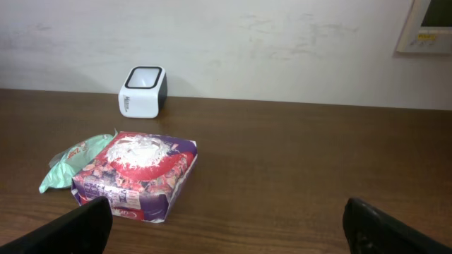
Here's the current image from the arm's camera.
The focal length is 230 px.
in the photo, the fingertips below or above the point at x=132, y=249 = above
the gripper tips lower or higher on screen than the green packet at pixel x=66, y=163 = lower
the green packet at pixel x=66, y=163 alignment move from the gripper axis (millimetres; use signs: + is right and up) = -224, -110
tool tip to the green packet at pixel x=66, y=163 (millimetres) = 318
